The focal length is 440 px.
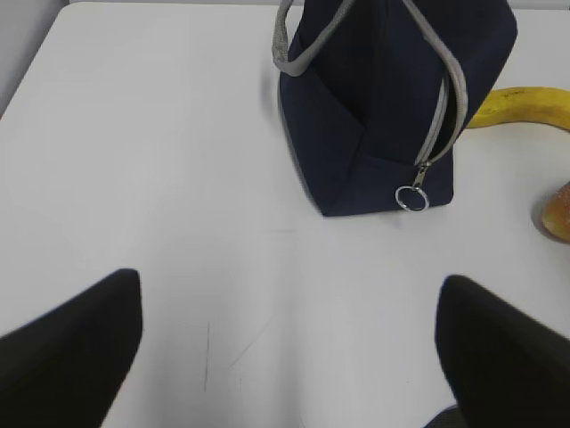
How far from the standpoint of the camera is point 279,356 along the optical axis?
0.343 meters

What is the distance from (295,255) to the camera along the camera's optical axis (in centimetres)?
39.8

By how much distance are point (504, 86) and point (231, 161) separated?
0.345 metres

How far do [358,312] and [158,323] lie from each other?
16.5 centimetres

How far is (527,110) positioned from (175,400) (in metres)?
0.452

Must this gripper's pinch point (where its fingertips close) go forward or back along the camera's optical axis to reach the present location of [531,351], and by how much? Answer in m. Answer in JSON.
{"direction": "back", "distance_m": 0.040}

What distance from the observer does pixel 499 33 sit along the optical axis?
0.295m

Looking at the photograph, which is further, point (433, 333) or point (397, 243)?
point (397, 243)

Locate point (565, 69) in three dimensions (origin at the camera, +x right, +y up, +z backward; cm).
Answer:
(34.9, 16.2, -55.1)

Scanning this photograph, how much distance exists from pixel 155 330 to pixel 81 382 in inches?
11.54

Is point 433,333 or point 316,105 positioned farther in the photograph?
point 316,105

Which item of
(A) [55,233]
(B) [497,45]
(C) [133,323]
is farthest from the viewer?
(A) [55,233]

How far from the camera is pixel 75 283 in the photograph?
15.14 inches

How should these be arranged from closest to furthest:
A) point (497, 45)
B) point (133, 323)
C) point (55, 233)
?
point (133, 323), point (497, 45), point (55, 233)

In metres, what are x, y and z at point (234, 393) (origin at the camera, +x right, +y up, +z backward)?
(-0.037, -0.144, -0.327)

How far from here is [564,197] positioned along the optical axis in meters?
0.394

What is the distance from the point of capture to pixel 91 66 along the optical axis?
1.880 feet

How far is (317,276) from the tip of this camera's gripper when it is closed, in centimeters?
26.8

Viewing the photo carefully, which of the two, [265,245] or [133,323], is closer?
[133,323]

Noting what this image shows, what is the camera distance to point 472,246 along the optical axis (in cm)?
39.8

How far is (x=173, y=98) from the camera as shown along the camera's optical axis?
534mm

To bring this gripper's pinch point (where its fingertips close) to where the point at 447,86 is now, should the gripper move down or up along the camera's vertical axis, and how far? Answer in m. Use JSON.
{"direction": "up", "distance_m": 0.110}

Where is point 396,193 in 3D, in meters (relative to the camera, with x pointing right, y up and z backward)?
(0.100, 0.006, -0.392)

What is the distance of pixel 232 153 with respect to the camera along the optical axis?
0.477 meters

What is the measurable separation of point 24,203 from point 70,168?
0.183 feet

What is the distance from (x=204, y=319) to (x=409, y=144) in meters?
0.218

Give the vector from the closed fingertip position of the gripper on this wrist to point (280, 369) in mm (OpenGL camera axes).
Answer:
(-5, -98, -216)
